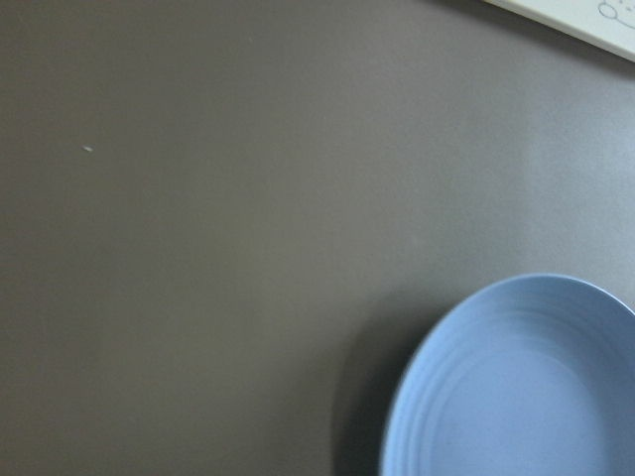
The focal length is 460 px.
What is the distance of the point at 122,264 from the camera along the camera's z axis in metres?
0.222

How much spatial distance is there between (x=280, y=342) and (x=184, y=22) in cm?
18.0

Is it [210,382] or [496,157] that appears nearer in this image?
[210,382]

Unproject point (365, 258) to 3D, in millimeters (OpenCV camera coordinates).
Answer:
(27, 10, 264)

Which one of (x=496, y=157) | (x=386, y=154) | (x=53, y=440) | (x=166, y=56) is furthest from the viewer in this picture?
(x=496, y=157)

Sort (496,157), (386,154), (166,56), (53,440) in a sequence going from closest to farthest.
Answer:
1. (53,440)
2. (166,56)
3. (386,154)
4. (496,157)

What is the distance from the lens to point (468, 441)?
260 mm

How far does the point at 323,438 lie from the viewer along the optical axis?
0.790 feet

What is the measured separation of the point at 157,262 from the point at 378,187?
0.131m

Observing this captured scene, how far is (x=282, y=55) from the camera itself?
266 millimetres

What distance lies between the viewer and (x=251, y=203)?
24.8 centimetres

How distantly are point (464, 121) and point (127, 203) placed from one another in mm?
212

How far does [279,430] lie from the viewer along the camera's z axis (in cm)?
23.4

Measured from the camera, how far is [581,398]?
291mm

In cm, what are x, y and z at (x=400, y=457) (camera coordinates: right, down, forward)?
(4.1, 10.9, 23.2)

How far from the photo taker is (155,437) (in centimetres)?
21.6

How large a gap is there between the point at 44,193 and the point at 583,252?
330 millimetres

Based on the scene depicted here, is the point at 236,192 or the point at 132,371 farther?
the point at 236,192

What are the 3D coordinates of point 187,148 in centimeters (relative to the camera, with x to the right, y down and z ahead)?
(-6.8, -4.8, 24.1)

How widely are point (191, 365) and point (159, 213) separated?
77mm

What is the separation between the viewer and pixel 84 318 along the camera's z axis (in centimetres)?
21.4

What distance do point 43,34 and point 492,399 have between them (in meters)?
0.310
